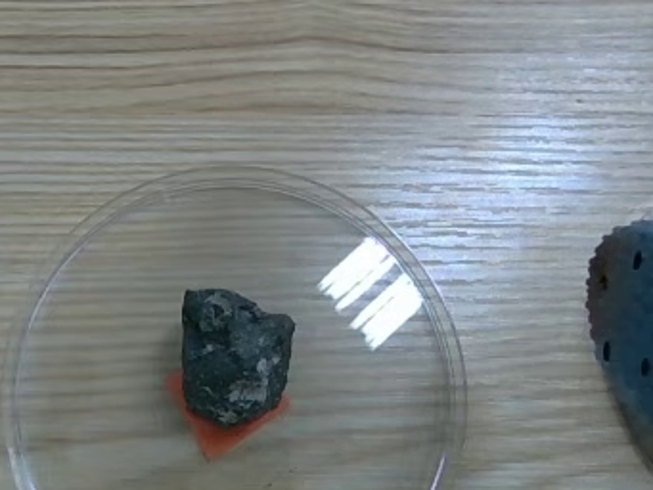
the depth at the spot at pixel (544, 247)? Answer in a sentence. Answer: The spot at pixel (544, 247) sits about 181 millimetres away.
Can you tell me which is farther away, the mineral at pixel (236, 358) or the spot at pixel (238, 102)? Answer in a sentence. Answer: The spot at pixel (238, 102) is more distant.
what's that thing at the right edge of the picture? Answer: it's a dark bluish piece with a jagged edge and small holes, probably part of the gripper.
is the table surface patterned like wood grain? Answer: yes, it has a wood grain pattern.
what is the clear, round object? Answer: it looks like a clear petri dish.
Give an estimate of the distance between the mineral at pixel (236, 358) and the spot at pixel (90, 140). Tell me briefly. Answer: Estimated: 69 millimetres.
